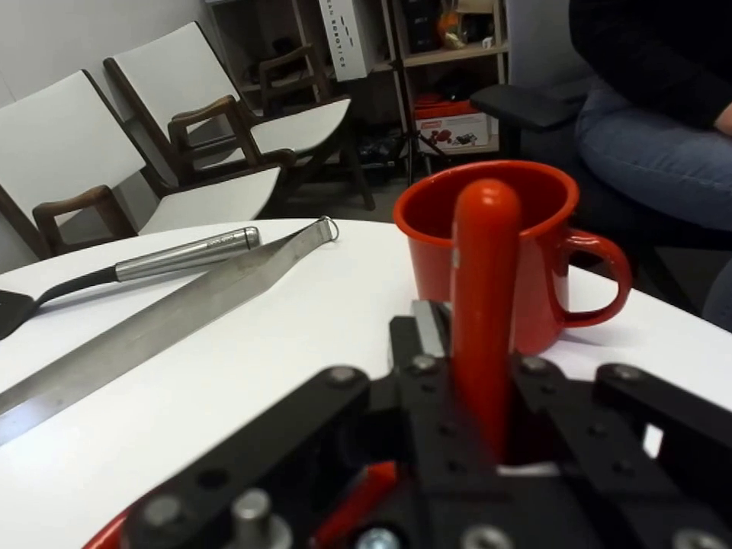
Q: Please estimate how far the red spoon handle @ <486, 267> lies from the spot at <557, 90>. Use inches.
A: Roughly 52.6 inches
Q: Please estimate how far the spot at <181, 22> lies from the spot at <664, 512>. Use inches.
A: Roughly 97.9 inches
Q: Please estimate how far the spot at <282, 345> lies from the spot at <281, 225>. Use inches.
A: Roughly 7.1 inches
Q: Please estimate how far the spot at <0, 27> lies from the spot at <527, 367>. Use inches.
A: Roughly 71.0 inches
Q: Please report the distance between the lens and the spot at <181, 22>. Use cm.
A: Roughly 219.9 centimeters
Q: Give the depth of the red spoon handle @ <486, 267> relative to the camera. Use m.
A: Roughly 0.111 meters
